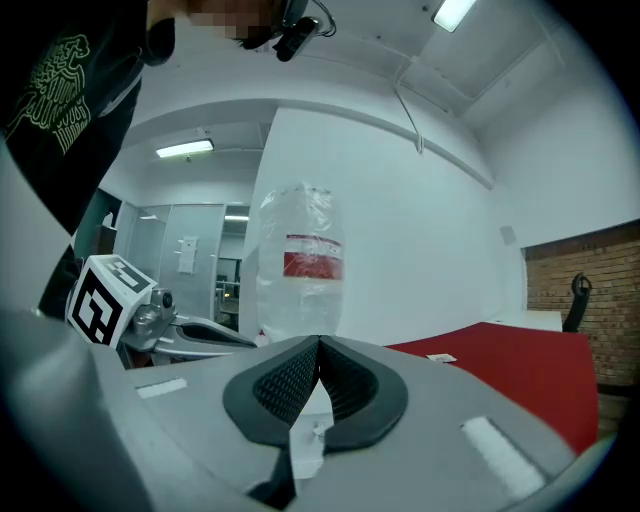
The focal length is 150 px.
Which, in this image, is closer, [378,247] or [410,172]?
[378,247]

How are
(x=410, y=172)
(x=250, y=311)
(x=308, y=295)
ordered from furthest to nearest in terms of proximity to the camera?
(x=410, y=172) → (x=250, y=311) → (x=308, y=295)

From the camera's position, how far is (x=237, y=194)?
2319mm

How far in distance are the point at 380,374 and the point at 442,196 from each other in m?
1.162

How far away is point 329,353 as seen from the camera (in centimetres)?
9.4

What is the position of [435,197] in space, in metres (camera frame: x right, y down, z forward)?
(0.721, -0.374, 0.782)

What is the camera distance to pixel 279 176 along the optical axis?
62.5 cm

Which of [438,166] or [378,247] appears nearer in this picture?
[378,247]

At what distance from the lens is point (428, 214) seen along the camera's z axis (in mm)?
749

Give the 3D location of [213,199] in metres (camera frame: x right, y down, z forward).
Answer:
(-1.884, -1.011, 2.241)

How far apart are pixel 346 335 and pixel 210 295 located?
245.7 centimetres

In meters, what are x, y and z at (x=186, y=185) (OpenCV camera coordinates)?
(-2.558, -1.364, 2.161)

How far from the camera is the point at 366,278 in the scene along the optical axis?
0.636m

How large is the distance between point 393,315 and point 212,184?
10.614 ft

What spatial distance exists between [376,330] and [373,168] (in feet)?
2.656

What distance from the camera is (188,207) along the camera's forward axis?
2.168 metres

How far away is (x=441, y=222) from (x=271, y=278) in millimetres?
981

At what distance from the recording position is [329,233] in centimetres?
36.1

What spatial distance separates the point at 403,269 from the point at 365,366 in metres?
0.713

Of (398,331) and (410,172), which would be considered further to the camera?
(410,172)

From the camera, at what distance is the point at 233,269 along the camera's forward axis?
2.657 m

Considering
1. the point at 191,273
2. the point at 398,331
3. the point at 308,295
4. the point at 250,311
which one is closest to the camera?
the point at 308,295

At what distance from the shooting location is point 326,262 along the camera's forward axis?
345 millimetres
